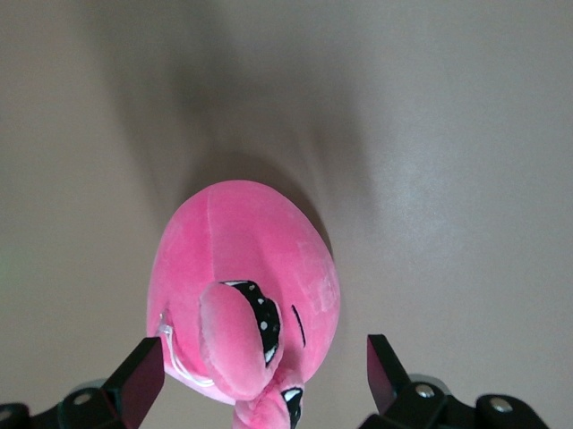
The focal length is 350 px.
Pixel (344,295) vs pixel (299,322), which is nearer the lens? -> Pixel (299,322).
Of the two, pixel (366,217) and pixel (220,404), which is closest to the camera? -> Pixel (366,217).
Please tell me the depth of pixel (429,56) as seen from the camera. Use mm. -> Roughly 281 mm.
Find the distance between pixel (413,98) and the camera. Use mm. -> Roughly 291 mm.
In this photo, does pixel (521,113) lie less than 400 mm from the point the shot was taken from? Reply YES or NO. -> YES.
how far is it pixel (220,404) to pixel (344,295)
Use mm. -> Roughly 205 mm.
